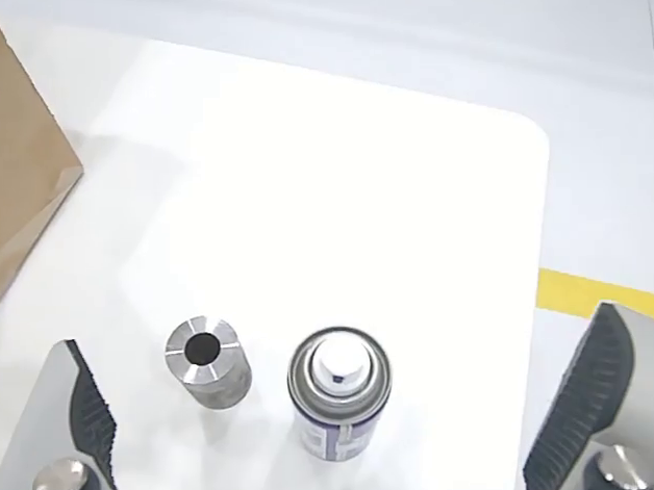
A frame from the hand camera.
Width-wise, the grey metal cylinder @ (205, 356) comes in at thirty-five millimetres.
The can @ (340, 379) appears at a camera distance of two hundred thirteen millimetres.
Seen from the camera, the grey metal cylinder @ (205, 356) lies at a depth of two hundred sixty-one millimetres.
